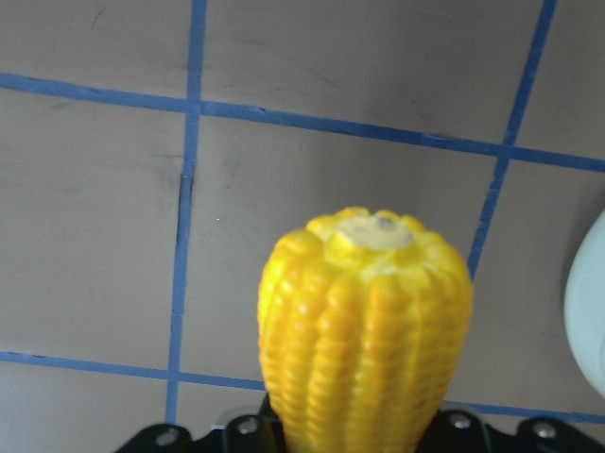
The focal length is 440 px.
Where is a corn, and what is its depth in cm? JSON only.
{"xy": [366, 293], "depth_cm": 8.3}
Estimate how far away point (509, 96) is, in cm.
32.4
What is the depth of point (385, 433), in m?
0.098
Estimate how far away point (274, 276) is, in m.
0.090
